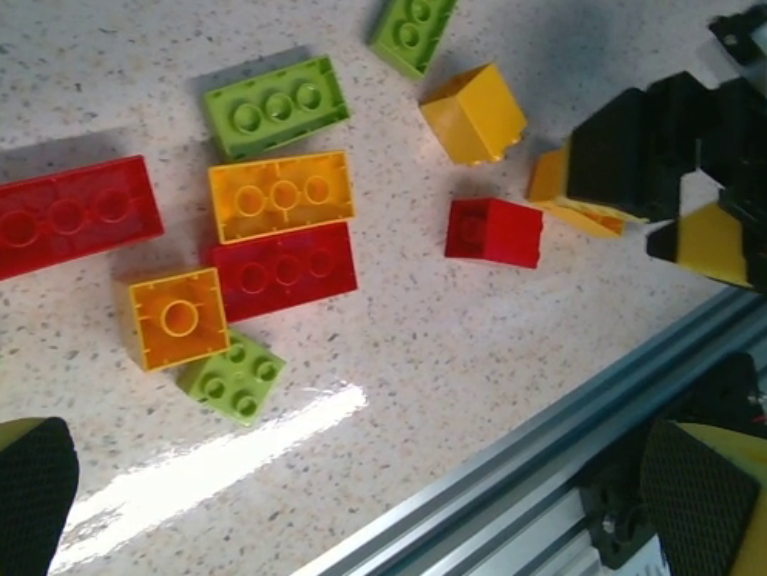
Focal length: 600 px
How does the long red brick at (59, 216) compare with the metal rail at (551, 479) in distance from the camera? Answer closer or farther.
closer

If the robot picked up the orange brick at (281, 195), would it need to carry it left or right to reach the long red brick at (59, 216)?
left

Is the metal rail at (551, 479) left or right of the fingertips from this viewpoint?
right

robot gripper, reach the metal rail at (551, 479): which vertical image direction?
down

To get to the long red brick at (59, 216), what vertical direction in the photo does the metal rail at (551, 479) need to move in?
up

